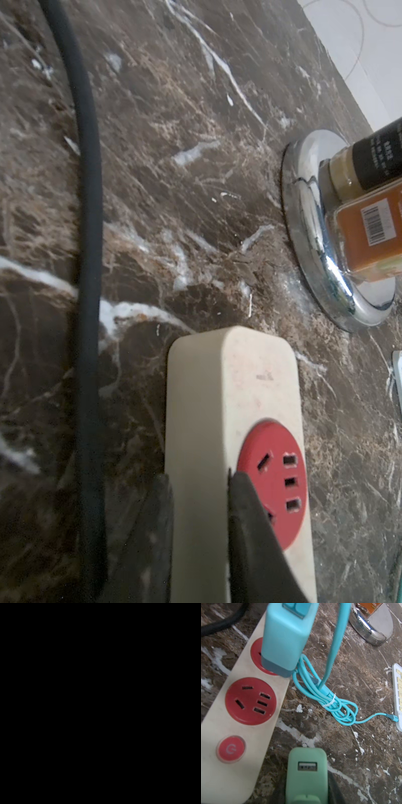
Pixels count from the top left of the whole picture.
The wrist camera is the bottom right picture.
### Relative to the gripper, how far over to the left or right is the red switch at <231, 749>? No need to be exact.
left by 5 centimetres

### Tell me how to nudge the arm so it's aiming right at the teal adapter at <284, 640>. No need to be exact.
left by 1 centimetre, up by 9 centimetres

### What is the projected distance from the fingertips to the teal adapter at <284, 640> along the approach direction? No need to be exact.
2 centimetres

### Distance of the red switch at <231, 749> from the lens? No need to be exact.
8 centimetres

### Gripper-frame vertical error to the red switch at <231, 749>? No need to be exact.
up by 3 centimetres

